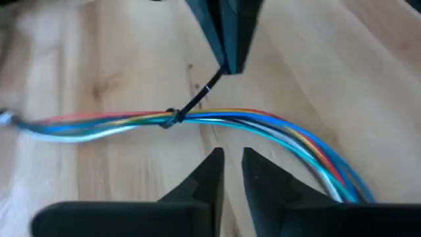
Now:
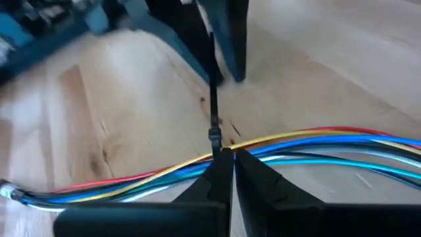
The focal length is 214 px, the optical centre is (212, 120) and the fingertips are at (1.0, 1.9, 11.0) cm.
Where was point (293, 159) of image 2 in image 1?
[236, 125]
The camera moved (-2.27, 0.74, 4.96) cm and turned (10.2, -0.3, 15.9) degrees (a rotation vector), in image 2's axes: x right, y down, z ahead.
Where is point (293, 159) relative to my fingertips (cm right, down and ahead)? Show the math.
Match in image 1: (236, 125)
Lens distortion: small
Without the rotation = (236, 125) rotated by (-10.2, 0.3, -15.9) degrees = (243, 156)
Disparity in x = 243 - 293 = -50 px
Pixels from centre = 243 - 212 = 31 px
Depth = (focal length × move right - pixels from centre × move ahead) / disparity = (214 × (-2.27) - 31 × 4.96) / (-50) = (-485.78 - 153.76) / (-50) = -639.54 / (-50) = 12.8 cm
Right of the camera = (x - centre x) × depth / focal length = (293 - 212) × 12.8 / 214 = 4.8 cm
Down from the camera = (y - centre y) × depth / focal length = (159 - 120) × 12.8 / 214 = 2.3 cm
From the fingertips = (right, down, depth) - fingertips = (4.8, 2.3, 12.8) - (1.0, 1.9, 11.0) = (3.8, 0.4, 1.8) cm
Between the fingers? no
